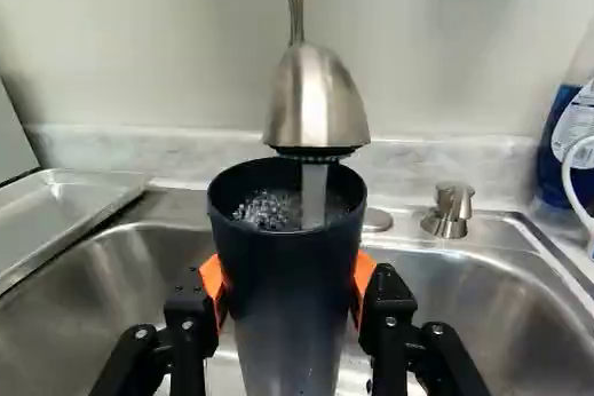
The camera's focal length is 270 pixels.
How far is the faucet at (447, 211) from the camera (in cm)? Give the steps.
Actual span ≈ 6.9 cm
Opposite edges: (441, 237), (455, 182)
Span in the image = √((455 − 441)² + (237 − 182)²) = 57 px
Distance from the camera = focal length × actual span ÷ span in the image = 270 × 6.9 ÷ 57 = 32.7 cm
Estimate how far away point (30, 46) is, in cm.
44.9
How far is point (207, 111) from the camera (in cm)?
44.8
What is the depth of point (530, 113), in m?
0.364
